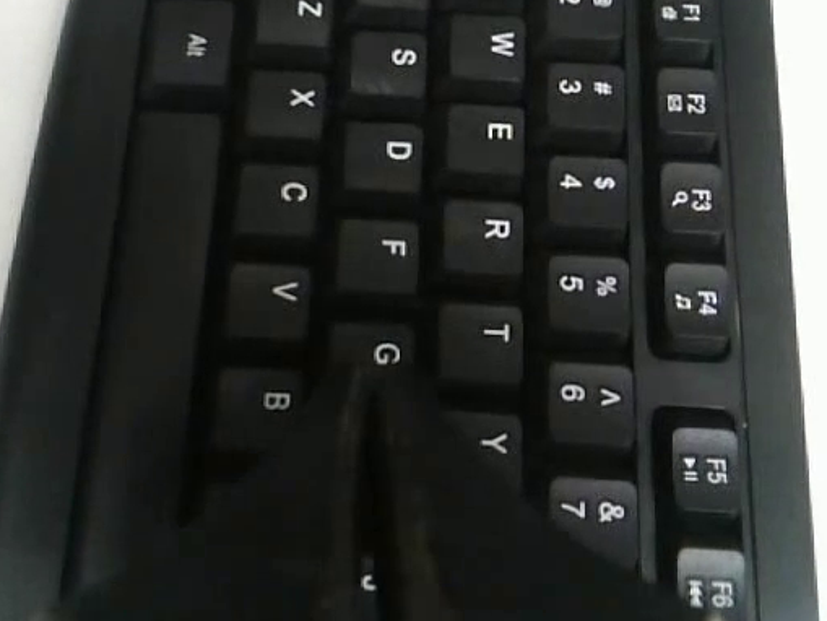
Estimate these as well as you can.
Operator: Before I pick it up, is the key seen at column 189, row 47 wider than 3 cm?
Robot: no
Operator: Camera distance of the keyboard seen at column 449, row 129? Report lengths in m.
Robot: 0.150 m
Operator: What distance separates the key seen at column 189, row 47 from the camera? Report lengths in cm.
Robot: 15.5 cm
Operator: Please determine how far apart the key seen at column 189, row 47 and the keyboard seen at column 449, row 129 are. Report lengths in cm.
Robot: 5.3 cm
